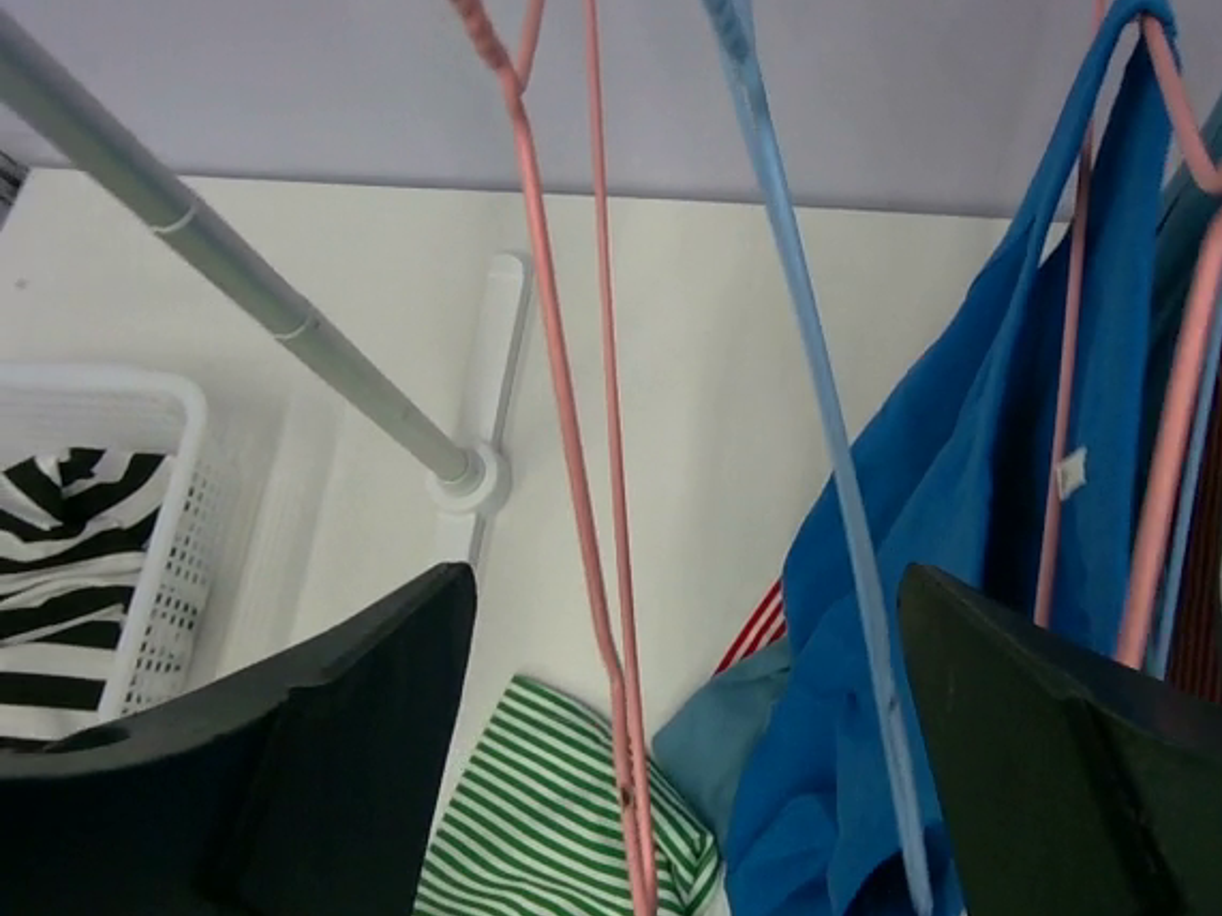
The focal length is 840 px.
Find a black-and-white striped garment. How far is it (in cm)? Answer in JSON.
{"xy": [78, 510], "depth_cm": 55.8}
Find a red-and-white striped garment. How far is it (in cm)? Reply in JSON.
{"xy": [1201, 621], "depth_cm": 31.4}
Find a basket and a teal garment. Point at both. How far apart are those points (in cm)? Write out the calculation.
Basket: pixel (54, 407), depth ≈ 59.1 cm
Teal garment: pixel (707, 741), depth ≈ 52.9 cm
Offset across the image ≈ 51.3 cm
Depth offset = 59.1 − 52.9 = 6.2 cm
Distance = √(offset across the image² + depth offset²) = √(51.3² + 6.2²) = 51.7 cm
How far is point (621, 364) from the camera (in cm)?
64.4
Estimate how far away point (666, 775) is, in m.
0.53
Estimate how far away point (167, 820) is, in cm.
6.3
